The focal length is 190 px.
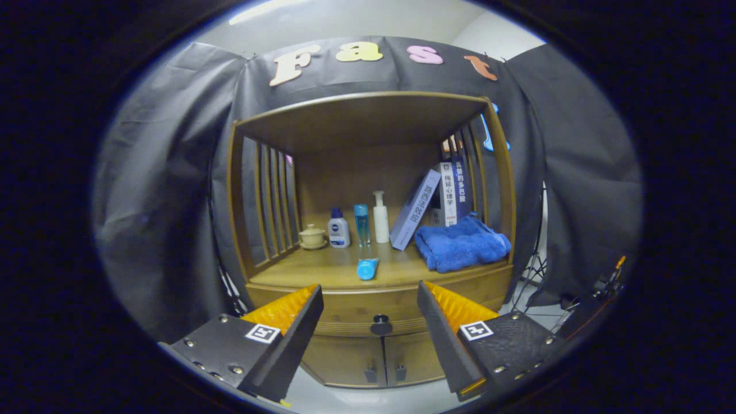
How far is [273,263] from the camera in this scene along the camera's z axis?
1.372 ft

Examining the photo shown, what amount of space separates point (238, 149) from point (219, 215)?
44.0 cm

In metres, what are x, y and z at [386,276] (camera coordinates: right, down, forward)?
(0.028, 0.132, 0.336)

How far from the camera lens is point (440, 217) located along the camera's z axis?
20.53 inches

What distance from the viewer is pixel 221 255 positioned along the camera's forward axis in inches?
22.10

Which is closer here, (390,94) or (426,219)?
(390,94)

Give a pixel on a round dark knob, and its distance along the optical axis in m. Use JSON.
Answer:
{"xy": [380, 325], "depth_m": 0.269}

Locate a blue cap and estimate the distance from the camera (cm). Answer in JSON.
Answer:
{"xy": [336, 213], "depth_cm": 56.3}

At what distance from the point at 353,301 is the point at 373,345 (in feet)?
0.495

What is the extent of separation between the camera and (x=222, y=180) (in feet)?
1.816

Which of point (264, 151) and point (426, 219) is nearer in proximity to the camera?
point (264, 151)

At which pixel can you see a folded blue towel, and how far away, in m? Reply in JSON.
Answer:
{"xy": [462, 242], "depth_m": 0.319}

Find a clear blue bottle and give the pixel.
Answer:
(361, 224)

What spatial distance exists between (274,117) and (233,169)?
14.7 cm

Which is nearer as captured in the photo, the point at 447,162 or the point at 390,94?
the point at 390,94

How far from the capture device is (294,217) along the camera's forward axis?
61.4cm

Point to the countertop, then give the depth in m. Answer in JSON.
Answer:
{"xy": [322, 267], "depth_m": 0.400}

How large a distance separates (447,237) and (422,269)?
91 mm

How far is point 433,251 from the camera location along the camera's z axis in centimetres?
32.8

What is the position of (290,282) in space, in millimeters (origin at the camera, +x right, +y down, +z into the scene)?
(-158, 150, 321)

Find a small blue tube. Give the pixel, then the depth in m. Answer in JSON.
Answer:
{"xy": [368, 268], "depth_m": 0.318}

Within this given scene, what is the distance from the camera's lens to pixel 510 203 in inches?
11.55

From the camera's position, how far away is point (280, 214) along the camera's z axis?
0.491m
